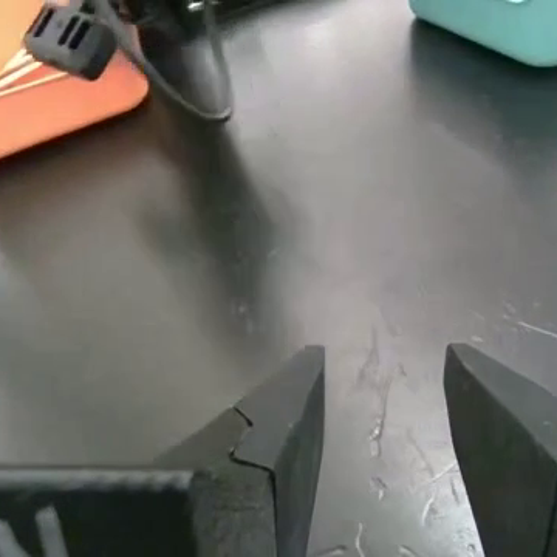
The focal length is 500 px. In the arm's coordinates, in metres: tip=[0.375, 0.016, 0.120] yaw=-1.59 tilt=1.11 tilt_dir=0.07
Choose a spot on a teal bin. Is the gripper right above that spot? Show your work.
Teal bin: at (543, 31)
Spot straight below the gripper: (417, 531)
Gap right in the image ~ 0.127 m
Gap up in the image ~ 0.320 m
Image right, in the arm's axes = (cos(yaw), sin(yaw)) = (cos(-1.59), sin(-1.59)) = (-0.019, -1.000)
Image up, in the arm's axes = (-sin(yaw), cos(yaw)) = (1.000, -0.019)
Move = gap right * image right + gap up * image up = 0.127 * (-0.019, -1.000) + 0.320 * (1.000, -0.019) = (0.318, -0.133) m
Target = tip + move = (0.375, 0.016) + (0.318, -0.133) = (0.693, -0.117) m
Distance to move = sqrt(0.318**2 + (-0.133)**2) = 0.345 m
Lined up (within 0.02 m)? 0.345 >= 0.02, so no
